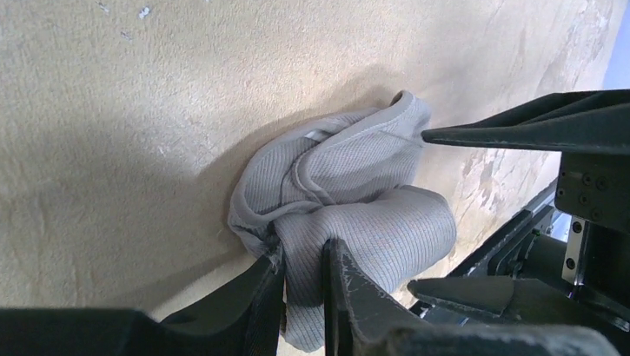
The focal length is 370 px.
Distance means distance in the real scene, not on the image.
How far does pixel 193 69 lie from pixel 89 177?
4.3 cm

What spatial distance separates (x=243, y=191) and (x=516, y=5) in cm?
24.9

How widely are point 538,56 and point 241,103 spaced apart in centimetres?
30.9

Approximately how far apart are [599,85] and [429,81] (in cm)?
50.3

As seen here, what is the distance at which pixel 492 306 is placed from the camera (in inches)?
6.38

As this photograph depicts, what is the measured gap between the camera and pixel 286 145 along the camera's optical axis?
0.494ft

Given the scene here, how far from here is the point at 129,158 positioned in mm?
113

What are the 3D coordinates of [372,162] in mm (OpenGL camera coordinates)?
(27, 7, -177)

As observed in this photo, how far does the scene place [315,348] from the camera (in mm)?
144

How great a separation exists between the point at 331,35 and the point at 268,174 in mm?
62

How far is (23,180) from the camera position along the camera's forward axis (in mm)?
97

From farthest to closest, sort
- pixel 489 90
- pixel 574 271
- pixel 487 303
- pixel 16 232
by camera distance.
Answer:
pixel 489 90
pixel 574 271
pixel 487 303
pixel 16 232

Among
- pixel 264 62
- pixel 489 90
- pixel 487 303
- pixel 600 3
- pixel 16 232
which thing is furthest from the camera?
pixel 600 3

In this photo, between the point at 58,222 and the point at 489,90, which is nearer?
the point at 58,222

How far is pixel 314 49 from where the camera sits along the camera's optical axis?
0.488 feet

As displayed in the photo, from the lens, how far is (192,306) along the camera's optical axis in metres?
0.084

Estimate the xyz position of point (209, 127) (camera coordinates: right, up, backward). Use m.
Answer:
(-0.035, 0.017, -0.127)

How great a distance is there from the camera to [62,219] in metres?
0.105

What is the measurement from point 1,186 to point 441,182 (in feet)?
0.784

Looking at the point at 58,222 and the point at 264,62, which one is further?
the point at 264,62

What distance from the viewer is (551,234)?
0.541 m

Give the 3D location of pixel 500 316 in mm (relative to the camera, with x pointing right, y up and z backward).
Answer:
(81, -60, -157)

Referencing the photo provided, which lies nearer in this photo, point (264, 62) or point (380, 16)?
point (264, 62)
